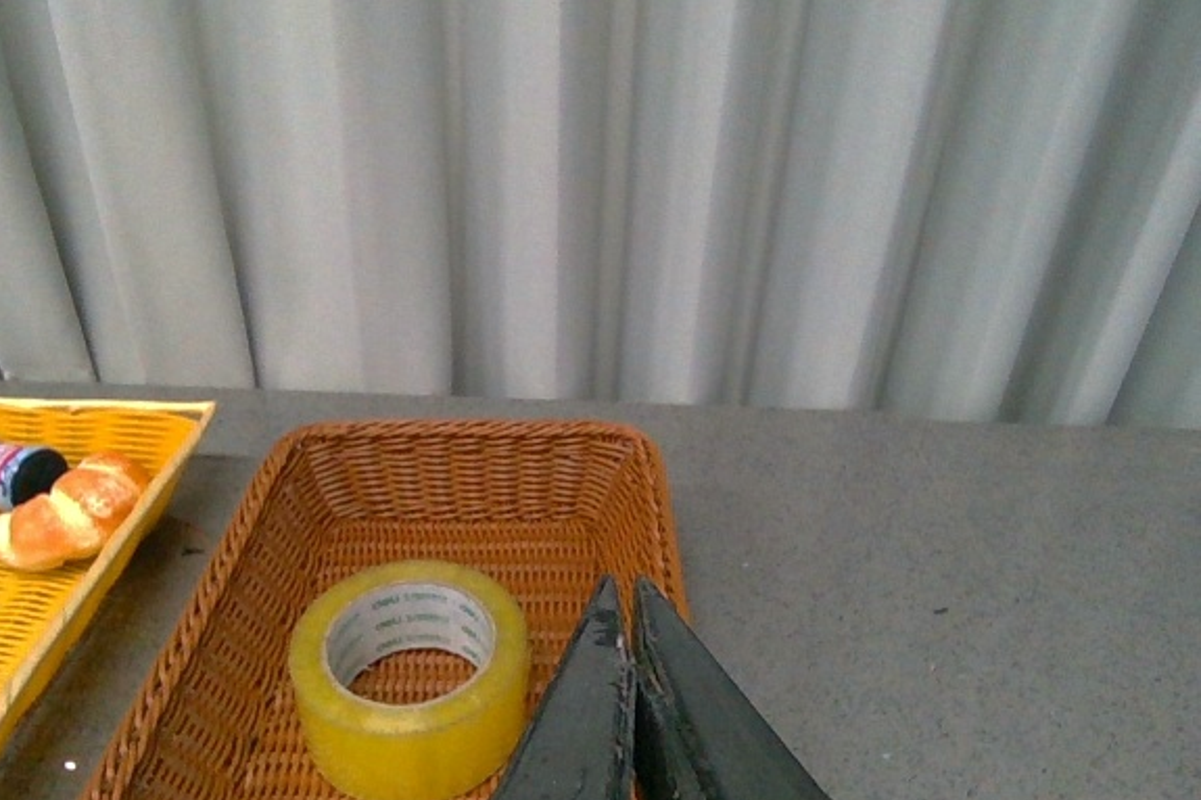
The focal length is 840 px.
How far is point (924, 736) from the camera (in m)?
0.42
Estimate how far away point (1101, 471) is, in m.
0.64
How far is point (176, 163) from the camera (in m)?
0.62
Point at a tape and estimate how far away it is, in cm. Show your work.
Location: (391, 755)
Endpoints: (297, 702), (526, 664)
Span in pixels = √((526 − 297)² + (702 − 664)²) = 232 px
True span ≈ 10.2 cm
Depth = focal length × true span ÷ span in pixels = 840 × 10.2 ÷ 232 = 36.9 cm
